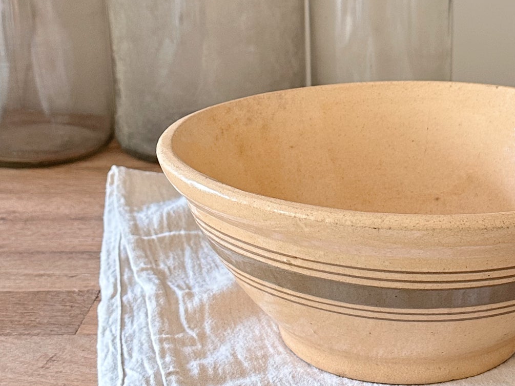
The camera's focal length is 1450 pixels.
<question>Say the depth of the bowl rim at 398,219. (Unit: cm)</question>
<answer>I'd estimate 66.6 cm.</answer>
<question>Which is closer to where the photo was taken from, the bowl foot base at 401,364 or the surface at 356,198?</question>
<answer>The bowl foot base at 401,364 is nearer the lens.</answer>
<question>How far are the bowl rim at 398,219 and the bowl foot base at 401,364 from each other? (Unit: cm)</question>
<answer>Around 11.4 cm.</answer>
